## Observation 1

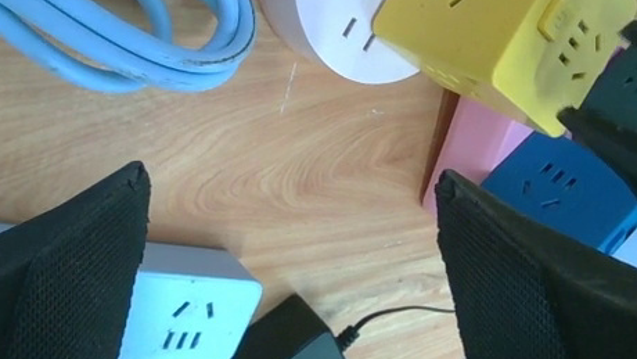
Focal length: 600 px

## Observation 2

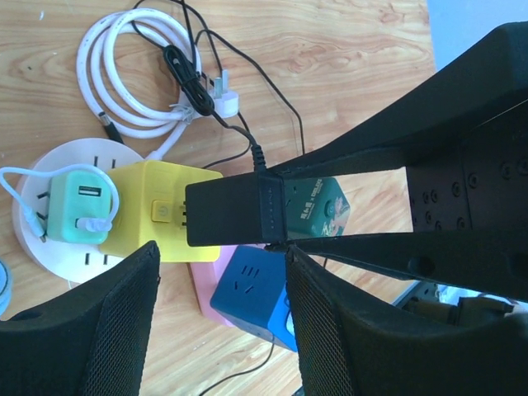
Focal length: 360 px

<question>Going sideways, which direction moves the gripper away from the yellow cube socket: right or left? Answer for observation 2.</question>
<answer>right</answer>
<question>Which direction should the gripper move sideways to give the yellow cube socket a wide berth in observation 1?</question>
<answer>left</answer>
